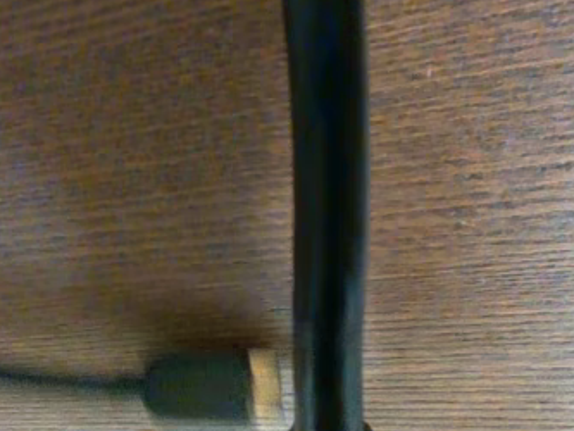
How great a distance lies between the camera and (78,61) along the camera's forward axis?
0.089 metres

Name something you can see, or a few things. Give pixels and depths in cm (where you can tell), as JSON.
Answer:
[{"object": "plug", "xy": [205, 385], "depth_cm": 11.3}, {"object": "cable", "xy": [316, 138]}]

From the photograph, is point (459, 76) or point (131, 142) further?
point (131, 142)

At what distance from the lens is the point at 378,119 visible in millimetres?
80

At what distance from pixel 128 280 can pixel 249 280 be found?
1.00 inches

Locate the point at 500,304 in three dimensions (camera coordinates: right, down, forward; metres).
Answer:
(0.036, 0.015, 0.090)

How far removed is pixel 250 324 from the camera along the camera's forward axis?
0.356 feet

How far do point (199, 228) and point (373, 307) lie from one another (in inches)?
1.32

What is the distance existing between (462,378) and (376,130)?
51 mm

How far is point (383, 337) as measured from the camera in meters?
0.101

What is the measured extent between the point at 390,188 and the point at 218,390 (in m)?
0.056

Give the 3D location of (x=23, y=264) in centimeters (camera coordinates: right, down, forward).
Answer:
(-5.3, 1.0, 11.8)

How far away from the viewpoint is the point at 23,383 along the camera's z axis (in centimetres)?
14.1

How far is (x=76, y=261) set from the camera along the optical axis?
0.369 ft

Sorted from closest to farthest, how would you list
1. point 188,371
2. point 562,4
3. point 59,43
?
point 562,4
point 59,43
point 188,371

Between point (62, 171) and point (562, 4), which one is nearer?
point (562, 4)

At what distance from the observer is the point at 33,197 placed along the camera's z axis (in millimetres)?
107

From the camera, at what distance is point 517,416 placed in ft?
0.334
